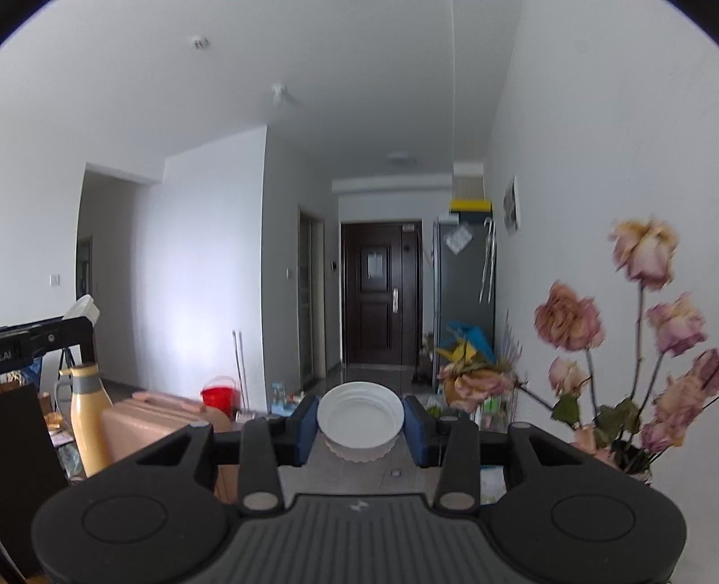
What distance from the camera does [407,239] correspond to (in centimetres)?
458.7

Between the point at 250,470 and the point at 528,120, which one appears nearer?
the point at 250,470

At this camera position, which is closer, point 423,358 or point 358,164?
point 358,164

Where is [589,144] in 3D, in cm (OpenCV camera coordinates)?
(69.2, -54.9, 73.1)

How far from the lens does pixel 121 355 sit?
3325 mm

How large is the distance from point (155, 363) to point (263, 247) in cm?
183.6

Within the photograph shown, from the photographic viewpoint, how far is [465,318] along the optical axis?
9.447ft

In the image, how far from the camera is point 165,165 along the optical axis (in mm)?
2892

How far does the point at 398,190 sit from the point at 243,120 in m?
2.48

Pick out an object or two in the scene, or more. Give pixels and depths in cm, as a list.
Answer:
- dark door (381, 297): 477.1 cm

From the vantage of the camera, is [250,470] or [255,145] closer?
[250,470]

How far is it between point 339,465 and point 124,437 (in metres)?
1.87

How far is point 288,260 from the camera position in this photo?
10.781 feet

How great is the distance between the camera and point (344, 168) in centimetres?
385.6

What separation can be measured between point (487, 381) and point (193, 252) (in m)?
3.20

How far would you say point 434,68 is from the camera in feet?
5.56

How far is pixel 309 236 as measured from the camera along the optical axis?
13.010ft

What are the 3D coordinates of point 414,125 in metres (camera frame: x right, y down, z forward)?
(0.477, -1.804, 2.611)
